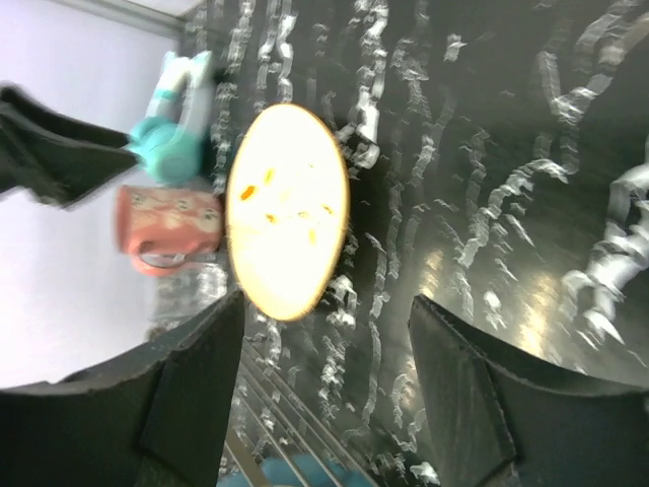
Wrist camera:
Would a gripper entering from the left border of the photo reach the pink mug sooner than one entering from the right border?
yes
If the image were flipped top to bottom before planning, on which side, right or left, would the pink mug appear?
left
